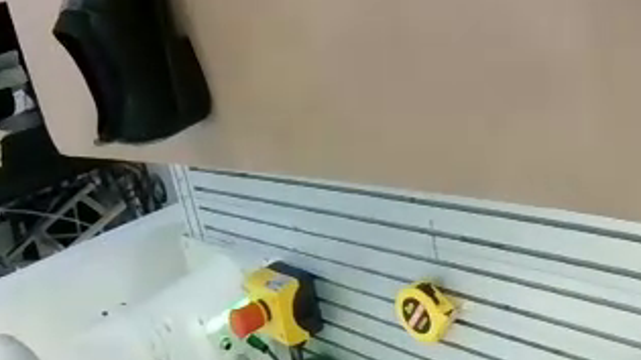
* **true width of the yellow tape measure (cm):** 6.3
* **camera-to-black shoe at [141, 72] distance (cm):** 58.1
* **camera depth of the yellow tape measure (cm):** 71.4
